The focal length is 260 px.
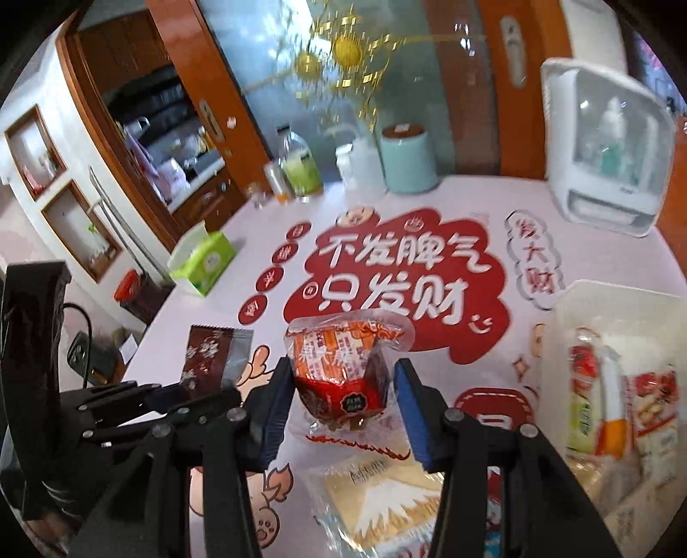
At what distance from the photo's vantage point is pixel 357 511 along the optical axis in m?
0.171

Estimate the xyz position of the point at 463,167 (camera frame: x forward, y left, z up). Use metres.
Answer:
(0.522, -0.282, 0.304)

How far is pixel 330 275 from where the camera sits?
0.406 m

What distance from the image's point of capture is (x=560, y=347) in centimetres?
16.5

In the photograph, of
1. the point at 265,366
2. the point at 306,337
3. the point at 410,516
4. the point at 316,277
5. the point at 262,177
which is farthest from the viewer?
the point at 262,177

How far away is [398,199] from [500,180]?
235 millimetres

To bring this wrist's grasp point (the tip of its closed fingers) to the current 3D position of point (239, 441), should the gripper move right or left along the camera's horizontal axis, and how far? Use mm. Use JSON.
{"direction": "left", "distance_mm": 34}

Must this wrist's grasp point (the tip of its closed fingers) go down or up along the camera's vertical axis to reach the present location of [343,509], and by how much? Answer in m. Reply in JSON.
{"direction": "down", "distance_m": 0.153}

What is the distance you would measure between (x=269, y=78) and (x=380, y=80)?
0.264m

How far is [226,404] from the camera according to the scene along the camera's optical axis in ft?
0.439

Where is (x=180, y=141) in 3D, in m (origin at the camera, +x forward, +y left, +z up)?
(1.247, 1.072, 1.011)

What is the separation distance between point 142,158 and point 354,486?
56.96 inches

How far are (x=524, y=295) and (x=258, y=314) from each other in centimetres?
38.6

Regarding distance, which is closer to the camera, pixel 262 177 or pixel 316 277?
pixel 316 277

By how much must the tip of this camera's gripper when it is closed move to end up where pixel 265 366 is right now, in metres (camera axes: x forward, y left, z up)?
(0.201, 0.106, -0.058)

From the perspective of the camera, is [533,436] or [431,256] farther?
[431,256]

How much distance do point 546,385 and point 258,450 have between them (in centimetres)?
25.5

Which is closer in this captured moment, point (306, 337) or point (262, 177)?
point (306, 337)

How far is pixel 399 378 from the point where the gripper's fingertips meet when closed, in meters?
0.031

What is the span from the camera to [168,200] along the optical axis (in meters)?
1.084

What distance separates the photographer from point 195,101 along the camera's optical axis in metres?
0.519

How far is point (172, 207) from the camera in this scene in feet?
3.599

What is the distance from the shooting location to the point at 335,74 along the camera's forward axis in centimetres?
41.6

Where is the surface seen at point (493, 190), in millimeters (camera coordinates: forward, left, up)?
(431, -298, 208)

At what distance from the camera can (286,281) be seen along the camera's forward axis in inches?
16.82

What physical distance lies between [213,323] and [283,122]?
50.6 centimetres

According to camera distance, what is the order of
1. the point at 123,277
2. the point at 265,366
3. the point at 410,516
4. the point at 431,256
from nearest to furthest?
the point at 410,516, the point at 265,366, the point at 431,256, the point at 123,277
